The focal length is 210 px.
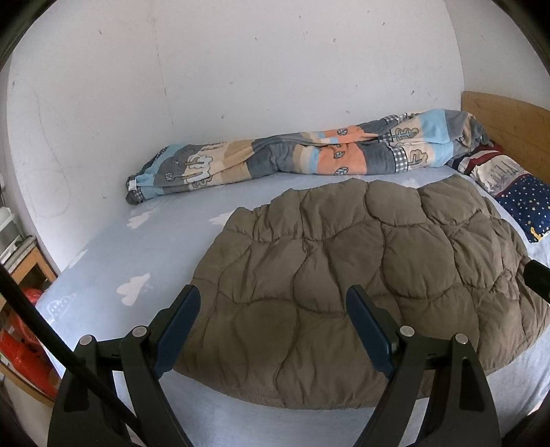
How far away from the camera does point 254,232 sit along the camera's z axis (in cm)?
28.7

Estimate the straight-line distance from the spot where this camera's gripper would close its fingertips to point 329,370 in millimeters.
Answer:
92

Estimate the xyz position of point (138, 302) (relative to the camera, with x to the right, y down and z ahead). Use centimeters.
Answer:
(-27.8, 15.0, 35.5)

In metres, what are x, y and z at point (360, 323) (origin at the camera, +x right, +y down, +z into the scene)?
(0.041, 0.044, 0.086)

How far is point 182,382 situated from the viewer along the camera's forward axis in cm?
21.7

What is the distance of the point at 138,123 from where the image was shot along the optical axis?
33.94 inches

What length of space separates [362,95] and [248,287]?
117.0 cm

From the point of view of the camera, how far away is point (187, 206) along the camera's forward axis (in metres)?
0.706

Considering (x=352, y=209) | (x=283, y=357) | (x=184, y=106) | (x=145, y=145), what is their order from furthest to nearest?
(x=184, y=106), (x=145, y=145), (x=352, y=209), (x=283, y=357)

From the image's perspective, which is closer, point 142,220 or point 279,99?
point 142,220

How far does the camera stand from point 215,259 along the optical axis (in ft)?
0.845

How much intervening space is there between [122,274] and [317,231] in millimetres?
491

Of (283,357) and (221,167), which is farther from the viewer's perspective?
(221,167)

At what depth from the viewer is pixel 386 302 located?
6.68 inches

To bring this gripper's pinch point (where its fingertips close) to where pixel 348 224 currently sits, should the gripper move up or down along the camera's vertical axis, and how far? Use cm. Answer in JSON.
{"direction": "up", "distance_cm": 4.1}

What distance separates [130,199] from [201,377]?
0.963 meters

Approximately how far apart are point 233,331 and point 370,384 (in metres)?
0.130

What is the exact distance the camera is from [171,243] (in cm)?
51.7

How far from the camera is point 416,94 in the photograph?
0.819 metres

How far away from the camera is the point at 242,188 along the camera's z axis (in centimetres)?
73.8

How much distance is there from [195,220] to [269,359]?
52.0cm

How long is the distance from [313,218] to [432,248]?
6.07 inches

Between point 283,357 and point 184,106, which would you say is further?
point 184,106

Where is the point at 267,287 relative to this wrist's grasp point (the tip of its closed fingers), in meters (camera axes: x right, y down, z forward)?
(-0.006, 0.025, 0.082)

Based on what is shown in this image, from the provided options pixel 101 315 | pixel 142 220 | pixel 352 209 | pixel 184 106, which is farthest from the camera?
pixel 184 106

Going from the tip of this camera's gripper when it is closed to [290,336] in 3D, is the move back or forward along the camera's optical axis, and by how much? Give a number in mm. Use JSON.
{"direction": "forward", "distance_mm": 37}

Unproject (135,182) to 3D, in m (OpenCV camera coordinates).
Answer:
(-0.625, -0.212, 0.798)
